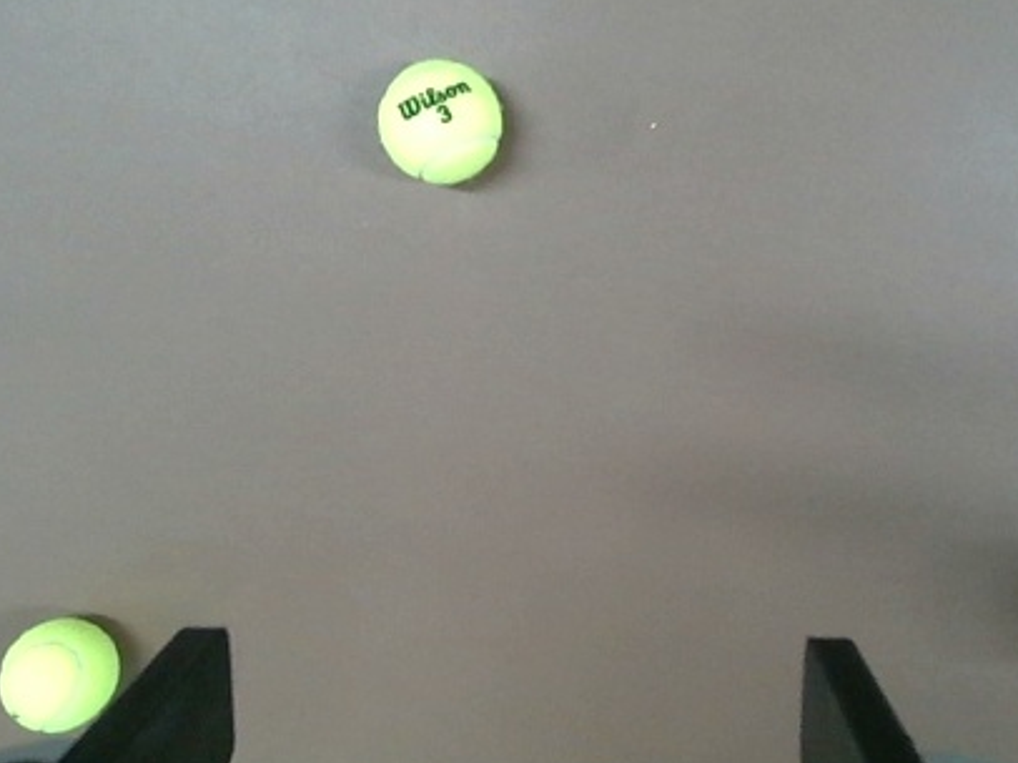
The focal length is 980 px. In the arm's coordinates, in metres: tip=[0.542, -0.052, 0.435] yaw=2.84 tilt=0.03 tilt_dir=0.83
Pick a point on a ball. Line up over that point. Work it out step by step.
Ball: pixel (440, 119)
Where the gripper would land: (573, 342)
Gap right in the picture: about -0.067 m
Gap up in the picture: about 0.132 m
Picture right, in the arm's axes = (cos(yaw), sin(yaw)) = (cos(2.84), sin(2.84)) = (-0.955, 0.297)
Picture up, in the arm's axes = (-sin(yaw), cos(yaw)) = (-0.297, -0.955)
Move = gap right * picture right + gap up * picture up = -0.067 * (-0.955, 0.297) + 0.132 * (-0.297, -0.955) = (0.025, -0.146) m
Goal = tip + move = (0.542, -0.052) + (0.025, -0.146) = (0.567, -0.198) m
Distance to move = sqrt(0.025^2 + (-0.146)^2) = 0.148 m
Already lined up (within 0.02 m)? 0.148 >= 0.02, so no
